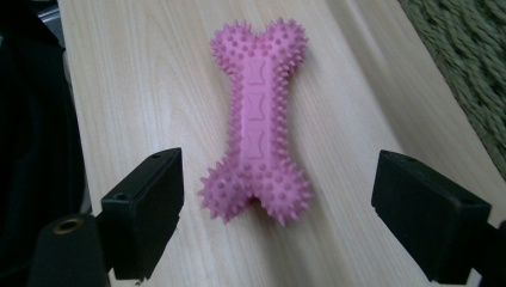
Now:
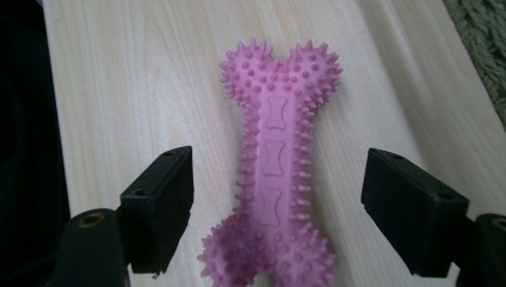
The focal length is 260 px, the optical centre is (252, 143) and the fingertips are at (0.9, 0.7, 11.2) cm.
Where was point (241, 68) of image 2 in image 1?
[227, 41]
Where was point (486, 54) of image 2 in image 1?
[423, 22]
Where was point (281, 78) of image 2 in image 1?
[259, 46]
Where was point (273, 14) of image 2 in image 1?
[253, 6]
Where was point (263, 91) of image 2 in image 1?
[245, 57]
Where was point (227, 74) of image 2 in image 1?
[216, 47]
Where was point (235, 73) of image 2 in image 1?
[222, 45]
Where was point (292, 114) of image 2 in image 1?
[269, 72]
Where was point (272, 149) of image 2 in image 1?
[254, 100]
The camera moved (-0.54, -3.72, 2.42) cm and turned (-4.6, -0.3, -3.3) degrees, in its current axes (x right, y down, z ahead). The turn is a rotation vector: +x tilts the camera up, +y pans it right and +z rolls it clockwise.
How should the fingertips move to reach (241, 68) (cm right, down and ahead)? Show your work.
Match in image 1: (227, 41)
Lens distortion: small
Without the rotation = (227, 41) rotated by (4.6, 0.3, 3.3) degrees = (234, 15)
Shift in y = 15 - 68 = -53 px
Pixels from centre = 15 - 143 = -128 px
Depth = (focal length * move down - pixels from centre * move ahead) / shift = (260 * (-3.72) - (-128) * 2.42) / (-53) = (-967.2 - (-309.76)) / (-53) = -657.44 / (-53) = 12.4 cm
Right of the camera = (x - centre x) * depth / focal length = (241 - 252) * 12.4 / 260 = -0.5 cm
Down from the camera = (y - centre y) * depth / focal length = (68 - 143) * 12.4 / 260 = -3.6 cm
Offset = (right, down, depth) - fingertips = (-0.5, -3.6, 12.4) - (0.9, 0.7, 11.2) = (-1.4, -4.3, 1.2) cm
Between the fingers? no
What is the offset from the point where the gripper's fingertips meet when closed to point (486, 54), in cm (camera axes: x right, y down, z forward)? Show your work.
Match in image 1: (423, 22)
Lens distortion: small
Without the rotation = (423, 22) rotated by (4.6, 0.3, 3.3) degrees = (440, 6)
Shift in y = 6 - 54 = -48 px
Pixels from centre = 6 - 143 = -137 px
Depth = (focal length * move down - pixels from centre * move ahead) / shift = (260 * (-3.72) - (-137) * 2.42) / (-48) = (-967.2 - (-331.54)) / (-48) = -635.66 / (-48) = 13.2 cm
Right of the camera = (x - centre x) * depth / focal length = (486 - 252) * 13.2 / 260 = 11.9 cm
Down from the camera = (y - centre y) * depth / focal length = (54 - 143) * 13.2 / 260 = -4.5 cm
Offset = (right, down, depth) - fingertips = (11.9, -4.5, 13.2) - (0.9, 0.7, 11.2) = (11.0, -5.2, 2.0) cm
Between the fingers? no
